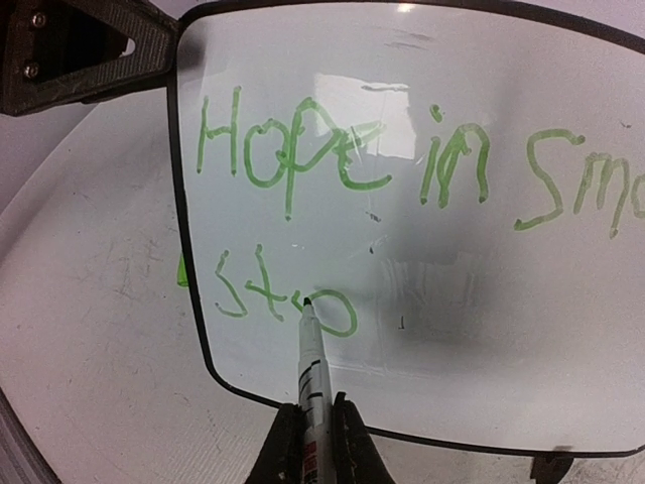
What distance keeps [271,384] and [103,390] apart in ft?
0.590

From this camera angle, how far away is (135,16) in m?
0.093

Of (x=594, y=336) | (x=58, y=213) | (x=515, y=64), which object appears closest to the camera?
(x=515, y=64)

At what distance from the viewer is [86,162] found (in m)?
0.434

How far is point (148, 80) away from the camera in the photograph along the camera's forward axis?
4.50 inches

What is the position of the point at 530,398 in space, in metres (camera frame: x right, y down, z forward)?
(0.107, 0.077, 0.138)

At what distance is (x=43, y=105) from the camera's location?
0.101 meters

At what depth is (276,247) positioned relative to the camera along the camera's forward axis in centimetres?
14.5

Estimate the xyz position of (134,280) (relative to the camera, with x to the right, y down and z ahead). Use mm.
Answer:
(-172, 35, 301)

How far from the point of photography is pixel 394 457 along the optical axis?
19.1 centimetres

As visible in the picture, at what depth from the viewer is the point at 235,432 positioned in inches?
8.50

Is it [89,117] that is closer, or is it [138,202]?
[138,202]

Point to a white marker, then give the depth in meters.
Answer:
(312, 363), 0.107 meters

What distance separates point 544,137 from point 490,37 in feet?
0.125

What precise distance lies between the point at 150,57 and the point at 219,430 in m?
0.231

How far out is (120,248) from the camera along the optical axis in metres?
0.326

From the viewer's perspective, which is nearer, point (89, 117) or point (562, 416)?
point (562, 416)

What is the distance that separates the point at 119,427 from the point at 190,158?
231 mm
